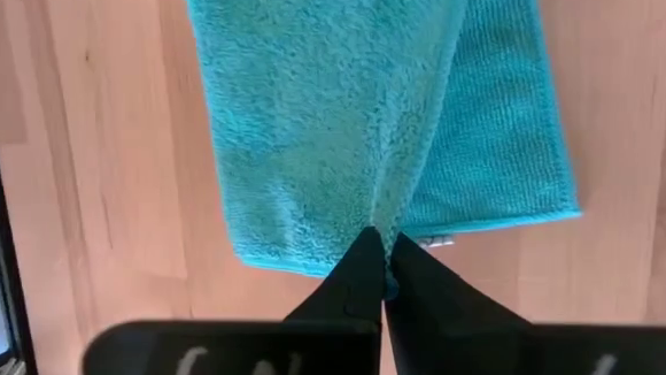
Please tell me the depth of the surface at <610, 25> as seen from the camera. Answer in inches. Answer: 5.2
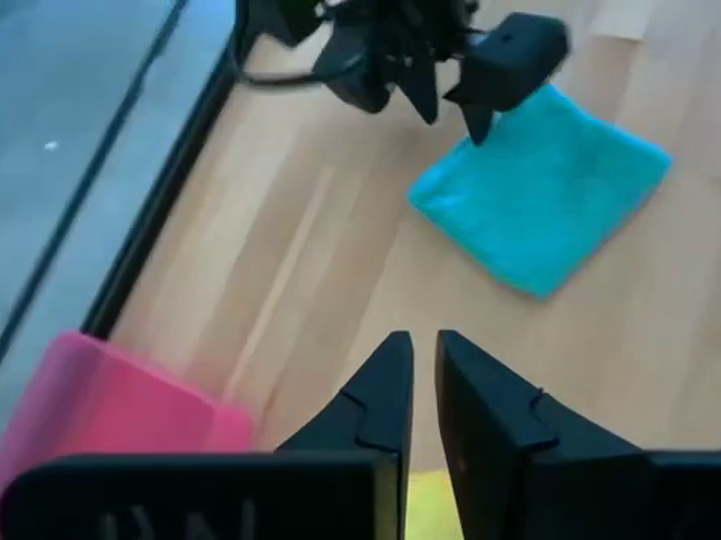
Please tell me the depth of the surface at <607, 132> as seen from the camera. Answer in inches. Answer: 15.3
